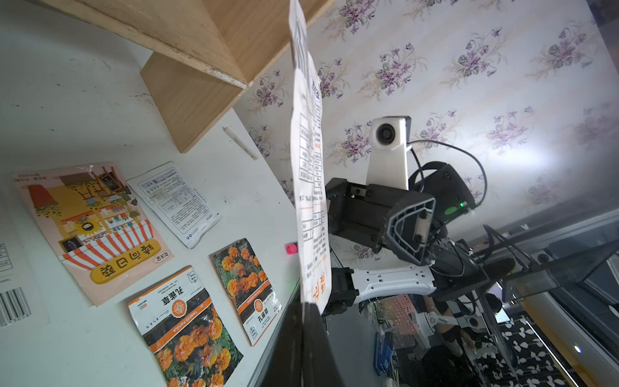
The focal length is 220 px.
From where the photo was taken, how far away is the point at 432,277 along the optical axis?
1.642 feet

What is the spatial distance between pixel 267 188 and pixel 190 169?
257 mm

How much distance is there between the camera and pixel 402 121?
0.24m

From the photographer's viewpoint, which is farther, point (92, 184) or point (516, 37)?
point (516, 37)

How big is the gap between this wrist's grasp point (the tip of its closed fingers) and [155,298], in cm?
32.0

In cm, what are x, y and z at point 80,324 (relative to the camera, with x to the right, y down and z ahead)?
(-25.3, 14.1, 24.4)

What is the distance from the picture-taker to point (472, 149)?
2.281ft

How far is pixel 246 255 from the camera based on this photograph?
0.49 m

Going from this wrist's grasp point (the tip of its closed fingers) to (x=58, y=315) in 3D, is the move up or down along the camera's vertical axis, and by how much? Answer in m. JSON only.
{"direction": "down", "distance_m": 0.076}

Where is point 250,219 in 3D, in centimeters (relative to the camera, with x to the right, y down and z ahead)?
(-14.3, 6.9, 55.7)

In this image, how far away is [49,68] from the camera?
0.34 metres

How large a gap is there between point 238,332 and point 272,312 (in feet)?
0.32

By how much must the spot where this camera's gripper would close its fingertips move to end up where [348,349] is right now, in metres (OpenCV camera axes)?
(0.127, 0.389, 0.546)

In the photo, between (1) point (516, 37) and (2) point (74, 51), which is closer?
(2) point (74, 51)

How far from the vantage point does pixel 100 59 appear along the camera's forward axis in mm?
421

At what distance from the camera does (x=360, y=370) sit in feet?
2.10

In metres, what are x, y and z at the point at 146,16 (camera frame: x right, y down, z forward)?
(-0.176, -0.181, 0.241)

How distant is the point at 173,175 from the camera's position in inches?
16.98

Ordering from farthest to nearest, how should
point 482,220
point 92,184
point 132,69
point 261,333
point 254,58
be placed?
point 482,220, point 132,69, point 261,333, point 254,58, point 92,184

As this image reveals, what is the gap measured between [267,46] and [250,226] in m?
0.37

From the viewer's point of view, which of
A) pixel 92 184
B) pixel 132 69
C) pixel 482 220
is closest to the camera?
pixel 92 184

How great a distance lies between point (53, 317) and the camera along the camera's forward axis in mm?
230

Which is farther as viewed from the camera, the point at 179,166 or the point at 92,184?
the point at 179,166

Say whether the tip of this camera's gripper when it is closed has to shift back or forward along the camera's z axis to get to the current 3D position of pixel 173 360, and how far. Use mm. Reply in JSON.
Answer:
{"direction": "forward", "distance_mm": 200}

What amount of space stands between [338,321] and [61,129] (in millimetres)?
737

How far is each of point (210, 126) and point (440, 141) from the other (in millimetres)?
691

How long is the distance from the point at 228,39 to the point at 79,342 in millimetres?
453
